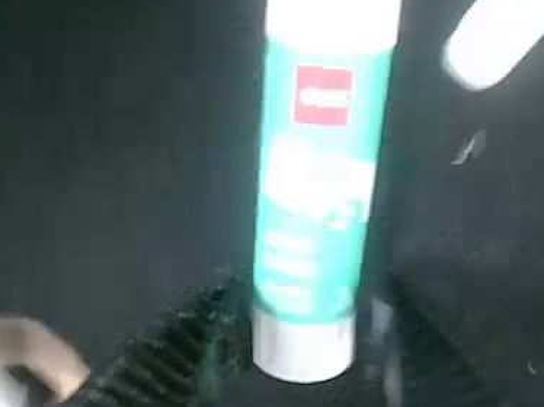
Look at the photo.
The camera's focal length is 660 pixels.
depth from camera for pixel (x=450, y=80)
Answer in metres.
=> 0.127
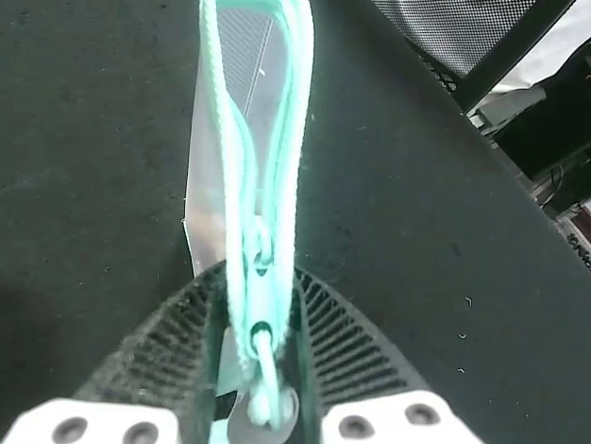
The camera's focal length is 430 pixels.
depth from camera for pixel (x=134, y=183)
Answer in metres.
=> 0.308
